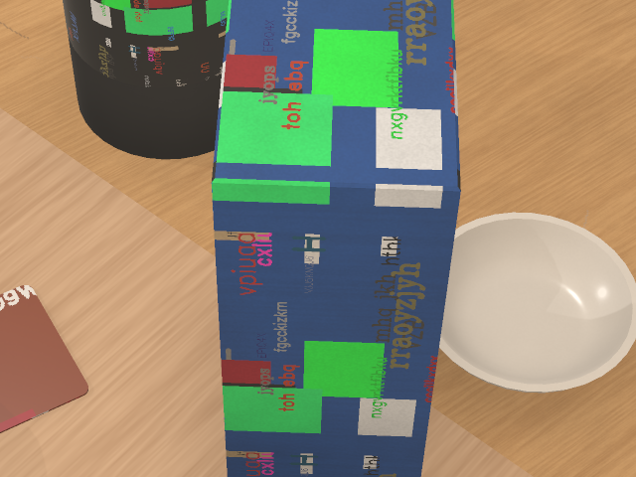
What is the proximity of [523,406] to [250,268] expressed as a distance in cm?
17.4

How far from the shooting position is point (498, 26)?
25.72 inches

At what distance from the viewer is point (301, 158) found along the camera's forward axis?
1.220ft

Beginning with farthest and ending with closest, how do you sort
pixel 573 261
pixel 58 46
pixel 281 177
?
pixel 58 46 → pixel 573 261 → pixel 281 177

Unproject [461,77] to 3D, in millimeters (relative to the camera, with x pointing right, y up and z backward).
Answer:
(59, 66, -634)

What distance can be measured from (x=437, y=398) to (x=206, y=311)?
90mm

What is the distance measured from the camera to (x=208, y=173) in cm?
59.9

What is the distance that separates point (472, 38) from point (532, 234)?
11.9 centimetres

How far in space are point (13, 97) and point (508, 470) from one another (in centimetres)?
25.3

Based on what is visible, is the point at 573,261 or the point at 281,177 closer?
the point at 281,177

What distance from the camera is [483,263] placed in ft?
1.849

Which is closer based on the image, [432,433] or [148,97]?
[432,433]

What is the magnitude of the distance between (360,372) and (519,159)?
20.2 cm

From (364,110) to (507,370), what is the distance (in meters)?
0.183

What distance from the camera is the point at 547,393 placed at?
0.538 m

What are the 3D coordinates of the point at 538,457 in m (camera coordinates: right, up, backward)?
(0.075, -0.074, -0.521)

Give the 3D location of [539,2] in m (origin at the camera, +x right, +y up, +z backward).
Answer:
(0.095, 0.102, -0.663)

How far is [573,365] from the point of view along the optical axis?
0.539 metres

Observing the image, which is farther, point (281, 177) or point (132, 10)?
point (132, 10)

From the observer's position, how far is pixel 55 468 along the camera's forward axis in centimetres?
51.5

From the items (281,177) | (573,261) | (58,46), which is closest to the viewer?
(281,177)

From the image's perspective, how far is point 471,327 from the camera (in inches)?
21.65

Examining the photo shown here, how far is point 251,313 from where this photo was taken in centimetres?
40.8
